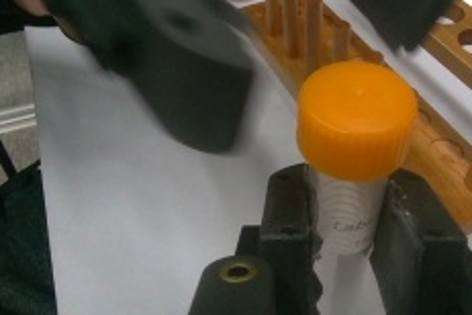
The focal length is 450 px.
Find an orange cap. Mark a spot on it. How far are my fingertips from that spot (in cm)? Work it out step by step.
Where the fingertips would meet: at (334, 205), depth ≈ 11.2 cm
Orange cap: at (356, 103), depth ≈ 6.3 cm
Forward = object depth - fingertip depth = 6.3 - 11.2 = -4.9 cm
Right of the fingertips ≈ -0.1 cm
Down from the fingertips ≈ -1.7 cm
Total distance = √(forward² + right² + down²) = √((-4.9)² + (-0.1)² + (-1.7)²) = 5.2 cm
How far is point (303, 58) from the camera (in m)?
0.305
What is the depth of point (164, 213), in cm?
24.5
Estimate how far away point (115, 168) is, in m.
0.265
